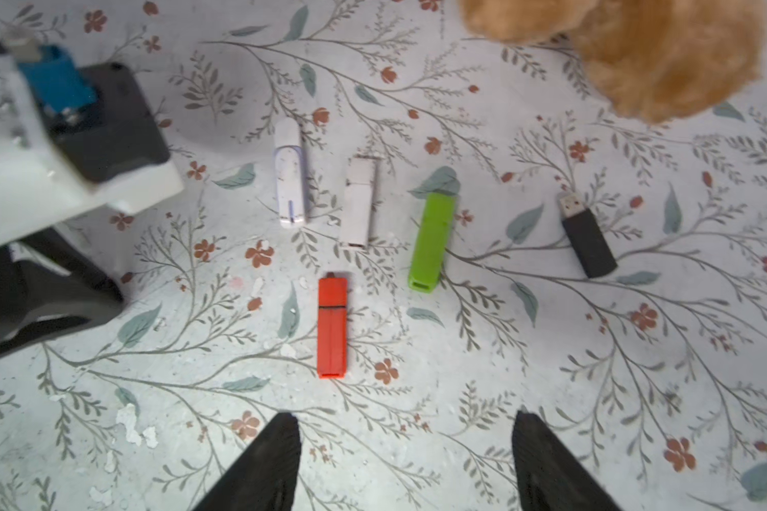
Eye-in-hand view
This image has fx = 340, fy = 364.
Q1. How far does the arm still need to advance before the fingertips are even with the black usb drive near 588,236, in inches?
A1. About 5.1 inches.

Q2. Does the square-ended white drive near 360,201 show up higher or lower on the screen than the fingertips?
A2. In the image, the square-ended white drive near 360,201 appears higher than the fingertips.

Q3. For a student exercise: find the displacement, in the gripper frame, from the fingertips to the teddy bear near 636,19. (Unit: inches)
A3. It needs 4.1 inches to the right, 4.0 inches up and 4.8 inches forward.

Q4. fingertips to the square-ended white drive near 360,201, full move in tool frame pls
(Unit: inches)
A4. It's 1.2 inches to the left, 0.5 inches up and 5.5 inches forward.

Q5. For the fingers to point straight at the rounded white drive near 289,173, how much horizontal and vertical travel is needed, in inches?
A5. That's 3.0 inches to the left and 1.0 inches up.

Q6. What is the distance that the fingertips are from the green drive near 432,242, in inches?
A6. The fingertips are 5.0 inches from the green drive near 432,242.

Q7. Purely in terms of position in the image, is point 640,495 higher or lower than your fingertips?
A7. In the image, point 640,495 appears lower than the fingertips.

